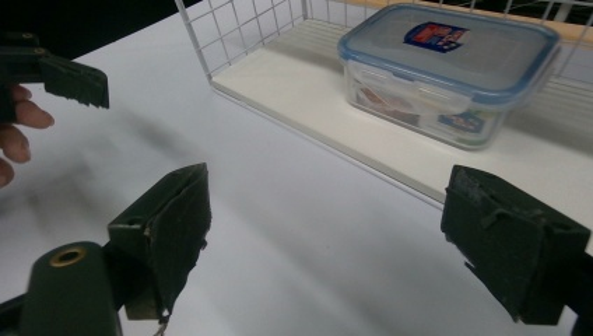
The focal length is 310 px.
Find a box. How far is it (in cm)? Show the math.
Pixel: (445, 67)
Edges: (340, 58), (533, 92)
Apparent size = √((533 - 340)² + (92 - 58)²) = 196 px
Real size ≈ 11.6 cm
Depth = focal length · real size / apparent size = 310 · 11.6 / 196 = 18.3 cm
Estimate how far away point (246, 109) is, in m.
0.292
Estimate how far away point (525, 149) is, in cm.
19.7
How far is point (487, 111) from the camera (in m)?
0.172
